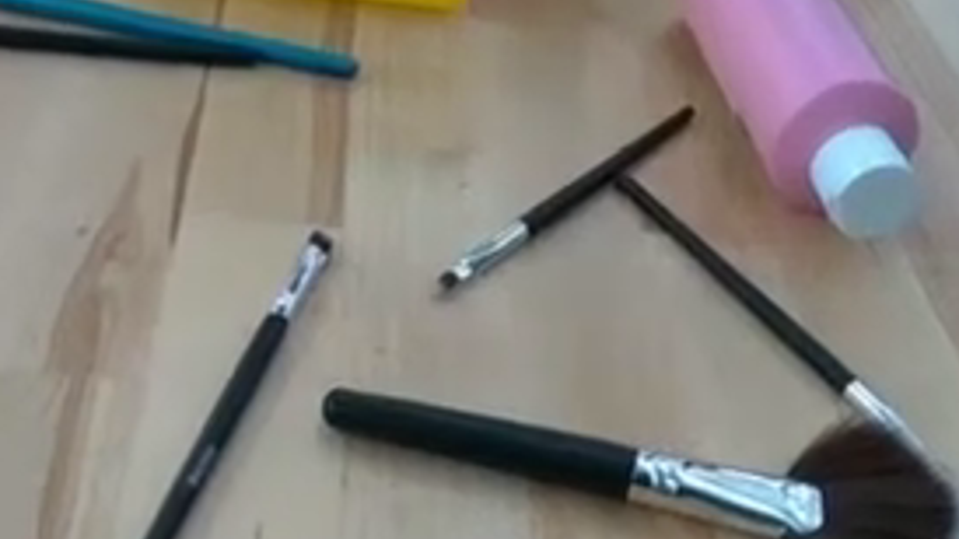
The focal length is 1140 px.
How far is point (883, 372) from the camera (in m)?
0.312
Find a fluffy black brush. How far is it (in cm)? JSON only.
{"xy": [862, 509], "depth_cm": 25.7}
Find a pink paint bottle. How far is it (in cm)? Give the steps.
Position in the image: (831, 120)
Edges: (735, 115), (854, 29)
Size in the image = sqrt((854 - 735)^2 + (115 - 29)^2) = 147 px
Real size: about 4.5 cm
Distance from the camera = focal length * real size / size in the image = 1140 * 4.5 / 147 = 34.9 cm
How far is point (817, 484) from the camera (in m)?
0.264
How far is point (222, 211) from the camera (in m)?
0.304
